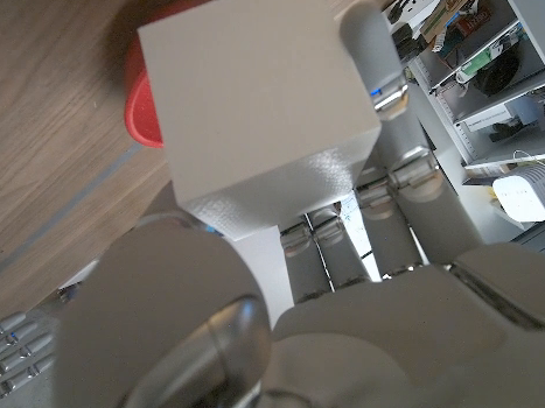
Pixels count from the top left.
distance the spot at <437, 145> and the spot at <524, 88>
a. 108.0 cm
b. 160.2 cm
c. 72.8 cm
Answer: c.
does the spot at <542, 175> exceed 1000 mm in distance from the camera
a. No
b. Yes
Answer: b.
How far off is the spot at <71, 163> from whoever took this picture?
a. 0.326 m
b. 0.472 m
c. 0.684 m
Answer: a.
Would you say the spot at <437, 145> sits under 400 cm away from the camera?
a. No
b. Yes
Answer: b.
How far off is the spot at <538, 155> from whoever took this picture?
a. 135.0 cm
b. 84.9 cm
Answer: a.
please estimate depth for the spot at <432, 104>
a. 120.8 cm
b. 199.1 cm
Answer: b.
